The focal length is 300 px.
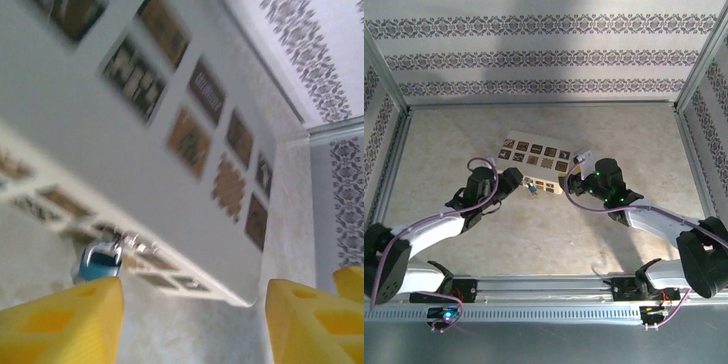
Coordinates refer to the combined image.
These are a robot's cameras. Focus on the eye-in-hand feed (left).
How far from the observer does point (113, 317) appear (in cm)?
8.5

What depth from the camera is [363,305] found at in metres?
0.071

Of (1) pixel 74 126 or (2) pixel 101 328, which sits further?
(1) pixel 74 126

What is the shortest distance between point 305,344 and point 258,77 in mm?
541

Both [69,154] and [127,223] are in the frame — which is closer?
[69,154]

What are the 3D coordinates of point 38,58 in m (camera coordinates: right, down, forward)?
(-0.055, -0.048, 0.117)

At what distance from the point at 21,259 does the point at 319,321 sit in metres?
0.171

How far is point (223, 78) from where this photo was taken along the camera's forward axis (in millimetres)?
233

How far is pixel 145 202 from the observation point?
150 millimetres

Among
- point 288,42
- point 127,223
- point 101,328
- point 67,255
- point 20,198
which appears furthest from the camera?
point 288,42

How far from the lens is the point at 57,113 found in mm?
120

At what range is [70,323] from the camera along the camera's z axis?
6.5cm

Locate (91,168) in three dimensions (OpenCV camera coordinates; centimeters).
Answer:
(-3.8, -0.6, 12.9)

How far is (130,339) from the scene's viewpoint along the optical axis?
233 mm

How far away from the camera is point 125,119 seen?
0.484 feet

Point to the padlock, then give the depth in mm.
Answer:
(98,262), 187 mm

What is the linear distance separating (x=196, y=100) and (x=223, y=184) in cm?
6.0

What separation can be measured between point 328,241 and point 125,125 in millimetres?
713
